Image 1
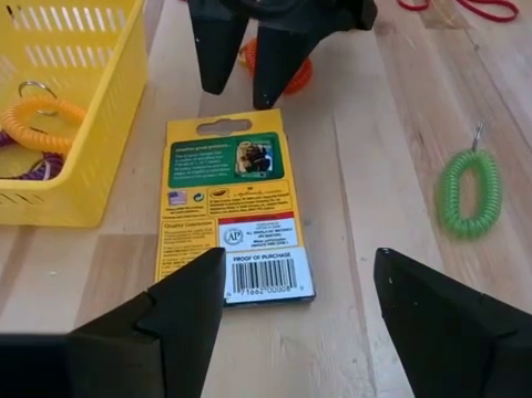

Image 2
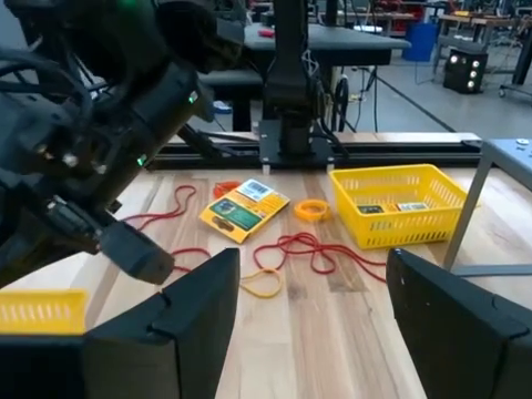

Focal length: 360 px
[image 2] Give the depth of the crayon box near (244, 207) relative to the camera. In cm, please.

47.3

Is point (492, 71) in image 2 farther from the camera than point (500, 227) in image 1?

yes

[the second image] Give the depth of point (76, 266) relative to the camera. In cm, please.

39.7

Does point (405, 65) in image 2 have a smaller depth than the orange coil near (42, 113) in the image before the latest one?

no

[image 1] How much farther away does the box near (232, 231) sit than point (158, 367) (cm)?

11.9

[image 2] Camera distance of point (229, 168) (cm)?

60.5

